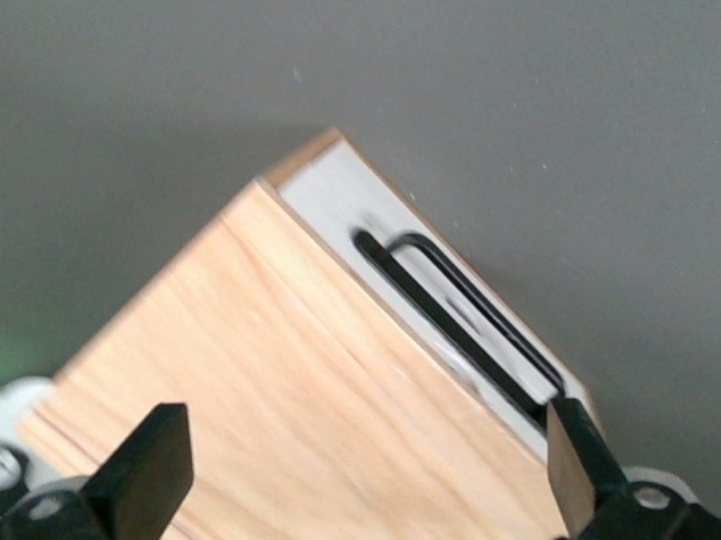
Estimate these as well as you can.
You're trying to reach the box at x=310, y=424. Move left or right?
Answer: Left.
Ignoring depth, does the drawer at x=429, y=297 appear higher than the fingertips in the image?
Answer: Yep.
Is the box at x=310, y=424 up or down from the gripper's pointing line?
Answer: Down.
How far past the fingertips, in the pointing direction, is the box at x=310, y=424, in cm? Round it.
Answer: 21 centimetres.
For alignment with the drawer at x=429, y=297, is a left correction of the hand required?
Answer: Nope.
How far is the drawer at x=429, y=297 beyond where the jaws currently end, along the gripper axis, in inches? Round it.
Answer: 10 inches.
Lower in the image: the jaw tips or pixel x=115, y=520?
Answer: Pixel x=115, y=520.
